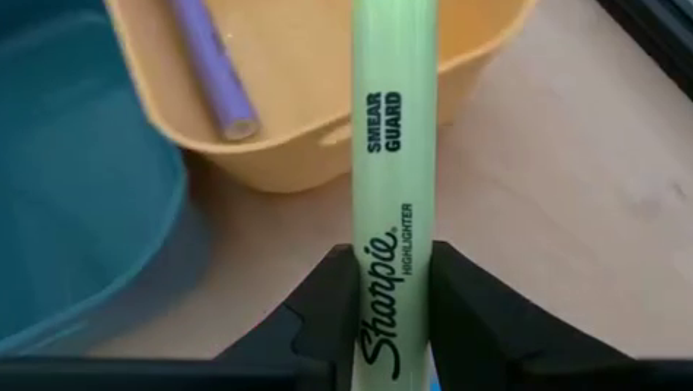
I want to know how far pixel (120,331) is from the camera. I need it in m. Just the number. 0.20
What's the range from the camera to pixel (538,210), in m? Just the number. 0.22
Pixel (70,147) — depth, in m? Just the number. 0.24
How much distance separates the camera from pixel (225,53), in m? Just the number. 0.24
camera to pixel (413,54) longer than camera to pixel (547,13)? Nope.
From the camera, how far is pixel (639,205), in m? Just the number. 0.22
